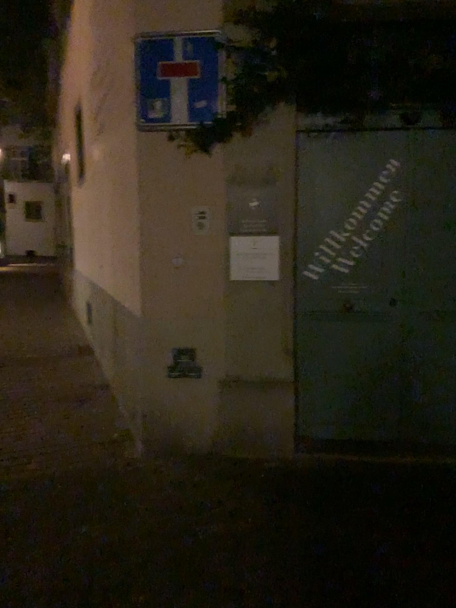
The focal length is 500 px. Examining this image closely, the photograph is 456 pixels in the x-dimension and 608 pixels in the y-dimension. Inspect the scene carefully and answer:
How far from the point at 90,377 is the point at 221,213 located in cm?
257

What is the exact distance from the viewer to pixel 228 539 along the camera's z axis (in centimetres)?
237

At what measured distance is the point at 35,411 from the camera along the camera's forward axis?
4.15 m

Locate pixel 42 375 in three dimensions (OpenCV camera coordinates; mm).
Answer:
(-1814, 767, 4961)

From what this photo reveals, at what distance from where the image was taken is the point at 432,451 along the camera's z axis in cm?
321

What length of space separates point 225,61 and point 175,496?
250cm

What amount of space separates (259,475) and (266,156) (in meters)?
1.90

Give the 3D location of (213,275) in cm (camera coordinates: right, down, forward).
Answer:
(-8, -14, 321)

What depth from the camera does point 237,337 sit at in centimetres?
324

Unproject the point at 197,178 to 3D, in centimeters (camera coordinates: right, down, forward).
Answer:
(-19, -75, 318)

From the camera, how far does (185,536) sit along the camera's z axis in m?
2.40

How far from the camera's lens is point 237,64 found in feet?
9.43

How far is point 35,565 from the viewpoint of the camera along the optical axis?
2244 millimetres

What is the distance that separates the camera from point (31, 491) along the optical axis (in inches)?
115

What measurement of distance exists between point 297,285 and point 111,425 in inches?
71.2

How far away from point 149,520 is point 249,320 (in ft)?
4.21

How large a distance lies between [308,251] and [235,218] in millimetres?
499

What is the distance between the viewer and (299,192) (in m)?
3.05
